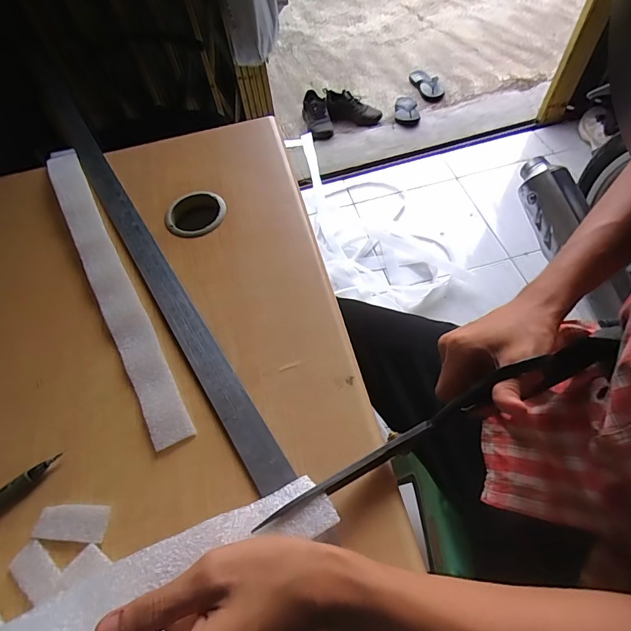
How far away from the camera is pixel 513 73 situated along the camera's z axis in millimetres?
1815

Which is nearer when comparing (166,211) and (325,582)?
(325,582)

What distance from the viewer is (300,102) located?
181.9 cm

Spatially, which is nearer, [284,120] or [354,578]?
[354,578]

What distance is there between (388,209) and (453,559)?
1142 millimetres

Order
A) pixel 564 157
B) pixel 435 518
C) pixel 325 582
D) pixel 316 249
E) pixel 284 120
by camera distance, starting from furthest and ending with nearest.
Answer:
1. pixel 284 120
2. pixel 564 157
3. pixel 435 518
4. pixel 316 249
5. pixel 325 582

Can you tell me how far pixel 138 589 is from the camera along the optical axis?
21.5 cm

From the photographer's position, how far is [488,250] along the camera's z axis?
51.05 inches

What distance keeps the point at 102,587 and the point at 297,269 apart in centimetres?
28.4

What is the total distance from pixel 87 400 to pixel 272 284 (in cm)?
19.4

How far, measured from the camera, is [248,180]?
47.6 cm

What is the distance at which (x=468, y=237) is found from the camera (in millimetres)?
1343

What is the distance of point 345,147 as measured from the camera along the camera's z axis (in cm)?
161.1

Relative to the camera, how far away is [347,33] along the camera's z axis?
2217 mm

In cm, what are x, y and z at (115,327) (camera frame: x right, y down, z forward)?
(-18.7, 1.2, 37.6)

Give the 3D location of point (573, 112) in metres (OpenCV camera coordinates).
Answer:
(0.985, -0.775, 1.533)

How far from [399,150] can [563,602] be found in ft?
5.211

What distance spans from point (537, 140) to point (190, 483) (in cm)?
175.9

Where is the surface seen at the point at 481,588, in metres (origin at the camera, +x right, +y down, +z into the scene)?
(0.098, 0.161, 0.237)

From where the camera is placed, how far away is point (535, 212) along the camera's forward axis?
0.884m

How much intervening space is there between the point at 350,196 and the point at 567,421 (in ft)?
4.056

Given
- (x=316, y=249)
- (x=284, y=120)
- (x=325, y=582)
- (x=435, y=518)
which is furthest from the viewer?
(x=284, y=120)

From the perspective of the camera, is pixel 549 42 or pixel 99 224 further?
pixel 549 42
